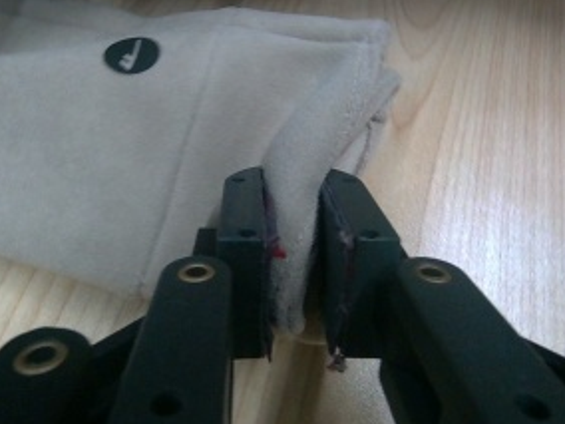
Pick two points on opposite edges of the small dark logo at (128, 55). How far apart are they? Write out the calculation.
True size: about 1.8 cm
Endpoints: (104, 55), (158, 55)
Size in pixels = 158 - 104 = 54 px
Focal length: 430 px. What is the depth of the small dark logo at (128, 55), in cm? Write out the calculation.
Depth = focal length * true size / size in pixels = 430 * 1.8 / 54 = 14.3 cm
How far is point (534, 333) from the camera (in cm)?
10.2
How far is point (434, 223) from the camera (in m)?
0.117
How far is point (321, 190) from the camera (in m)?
0.098
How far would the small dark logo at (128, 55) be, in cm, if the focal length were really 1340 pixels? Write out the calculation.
Depth = focal length * true size / size in pixels = 1340 * 1.8 / 54 = 44.7 cm
